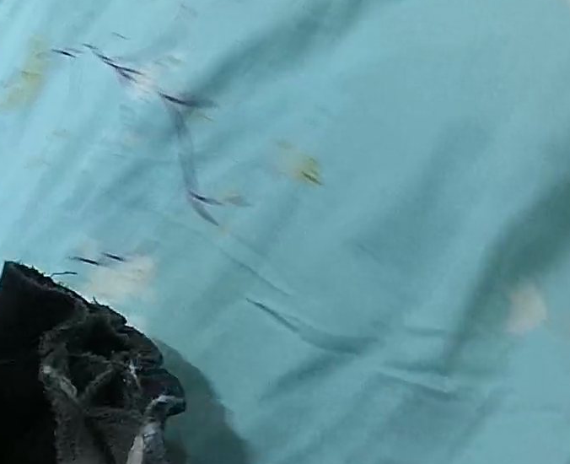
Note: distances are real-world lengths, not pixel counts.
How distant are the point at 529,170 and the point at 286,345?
0.09m

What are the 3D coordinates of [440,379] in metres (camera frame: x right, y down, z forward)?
(0.041, 0.034, 0.124)

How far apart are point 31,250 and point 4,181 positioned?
100 millimetres

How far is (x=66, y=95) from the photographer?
0.32 meters

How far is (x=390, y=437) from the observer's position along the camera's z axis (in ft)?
0.40

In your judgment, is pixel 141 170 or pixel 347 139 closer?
pixel 347 139

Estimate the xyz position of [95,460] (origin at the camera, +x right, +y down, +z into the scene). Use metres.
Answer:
(-0.040, 0.049, 0.098)

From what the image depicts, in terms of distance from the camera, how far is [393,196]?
6.06 inches

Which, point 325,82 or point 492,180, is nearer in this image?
point 492,180

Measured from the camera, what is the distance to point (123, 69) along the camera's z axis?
290 mm

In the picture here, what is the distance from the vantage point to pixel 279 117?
0.20m

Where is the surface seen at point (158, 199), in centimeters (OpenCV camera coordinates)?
(-5.3, -1.4, 21.8)

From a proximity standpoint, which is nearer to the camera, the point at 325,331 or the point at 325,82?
the point at 325,331

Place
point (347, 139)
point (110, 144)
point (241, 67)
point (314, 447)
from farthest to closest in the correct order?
point (110, 144) → point (241, 67) → point (347, 139) → point (314, 447)

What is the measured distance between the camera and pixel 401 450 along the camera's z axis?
11.8 centimetres

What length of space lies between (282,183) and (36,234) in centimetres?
15.3

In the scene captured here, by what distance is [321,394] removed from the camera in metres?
0.14

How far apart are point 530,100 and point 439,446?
100mm

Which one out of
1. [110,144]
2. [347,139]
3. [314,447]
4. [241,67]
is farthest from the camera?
[110,144]

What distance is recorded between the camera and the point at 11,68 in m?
0.39

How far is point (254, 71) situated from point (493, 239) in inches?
5.19

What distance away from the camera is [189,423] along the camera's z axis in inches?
6.08

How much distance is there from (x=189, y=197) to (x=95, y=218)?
2.23 inches
